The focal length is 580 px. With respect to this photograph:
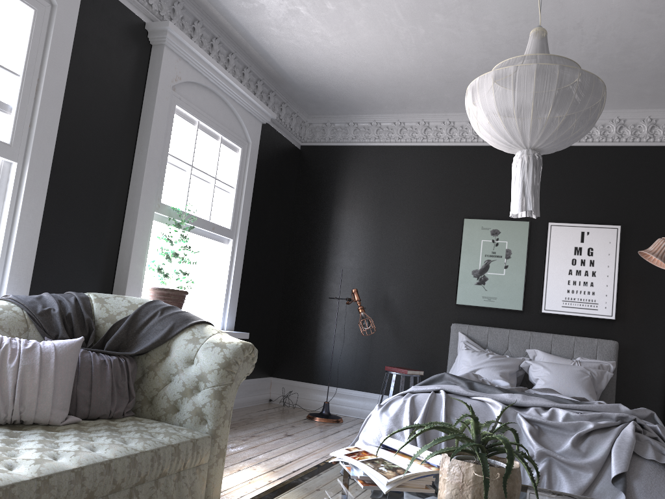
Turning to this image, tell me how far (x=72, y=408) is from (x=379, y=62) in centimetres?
458

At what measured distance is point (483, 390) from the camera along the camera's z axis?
15.3 ft

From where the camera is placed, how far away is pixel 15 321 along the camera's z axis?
3145 mm

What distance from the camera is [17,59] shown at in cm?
369

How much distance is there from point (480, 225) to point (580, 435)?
3.49 meters

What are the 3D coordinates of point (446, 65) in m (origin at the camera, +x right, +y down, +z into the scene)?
(1.18, -2.03, 5.98)

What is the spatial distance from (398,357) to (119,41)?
4.63 meters

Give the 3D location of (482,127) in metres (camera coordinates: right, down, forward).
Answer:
(0.87, -0.78, 3.36)

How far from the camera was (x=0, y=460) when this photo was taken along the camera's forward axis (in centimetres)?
219

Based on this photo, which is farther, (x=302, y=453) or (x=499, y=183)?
(x=499, y=183)

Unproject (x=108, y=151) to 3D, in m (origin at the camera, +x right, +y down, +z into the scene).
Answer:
(-1.79, -0.87, 4.61)

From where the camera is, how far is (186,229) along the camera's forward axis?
516 centimetres

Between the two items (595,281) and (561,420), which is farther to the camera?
(595,281)

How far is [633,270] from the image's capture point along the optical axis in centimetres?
638

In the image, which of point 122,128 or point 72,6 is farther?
point 122,128

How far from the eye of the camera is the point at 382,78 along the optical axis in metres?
6.47

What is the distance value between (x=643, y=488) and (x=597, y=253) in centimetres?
343

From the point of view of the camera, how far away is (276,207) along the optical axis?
7.46 meters

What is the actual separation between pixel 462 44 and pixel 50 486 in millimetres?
5009

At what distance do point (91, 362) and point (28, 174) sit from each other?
1.41m

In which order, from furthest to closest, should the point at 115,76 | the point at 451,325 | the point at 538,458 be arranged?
the point at 451,325 → the point at 115,76 → the point at 538,458

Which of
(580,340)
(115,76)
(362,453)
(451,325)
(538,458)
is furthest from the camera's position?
(451,325)

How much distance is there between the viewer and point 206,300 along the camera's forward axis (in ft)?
21.0
